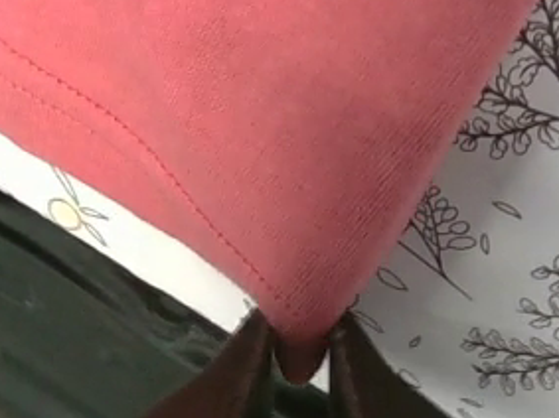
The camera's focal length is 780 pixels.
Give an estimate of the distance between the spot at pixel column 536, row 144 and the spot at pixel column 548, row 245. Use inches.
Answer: ~0.7 in
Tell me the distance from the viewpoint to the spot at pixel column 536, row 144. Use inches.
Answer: ~4.6 in
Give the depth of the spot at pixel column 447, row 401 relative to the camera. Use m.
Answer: ~0.151 m
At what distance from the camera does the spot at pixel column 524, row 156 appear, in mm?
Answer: ~119 mm
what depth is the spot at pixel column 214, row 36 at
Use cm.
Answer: ~11.9 cm
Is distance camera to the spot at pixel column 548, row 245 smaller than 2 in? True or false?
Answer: False
